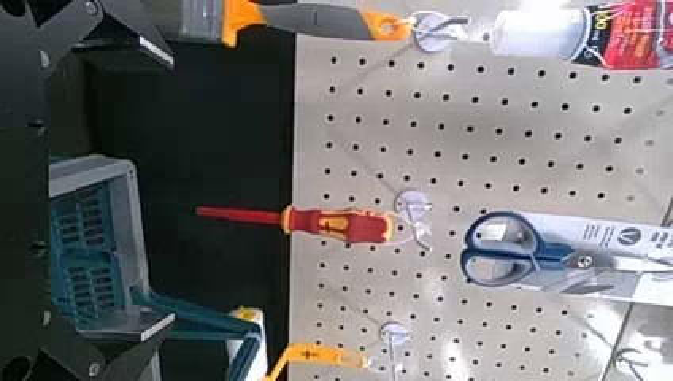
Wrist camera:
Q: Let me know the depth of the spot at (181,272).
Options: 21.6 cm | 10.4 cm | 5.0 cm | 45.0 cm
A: 45.0 cm
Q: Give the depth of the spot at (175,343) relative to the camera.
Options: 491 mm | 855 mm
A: 491 mm
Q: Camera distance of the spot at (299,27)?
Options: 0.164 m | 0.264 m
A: 0.264 m
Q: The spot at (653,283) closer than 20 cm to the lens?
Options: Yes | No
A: No
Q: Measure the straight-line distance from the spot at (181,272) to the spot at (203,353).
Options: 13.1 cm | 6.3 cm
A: 13.1 cm
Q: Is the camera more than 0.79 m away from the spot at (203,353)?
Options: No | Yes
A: No
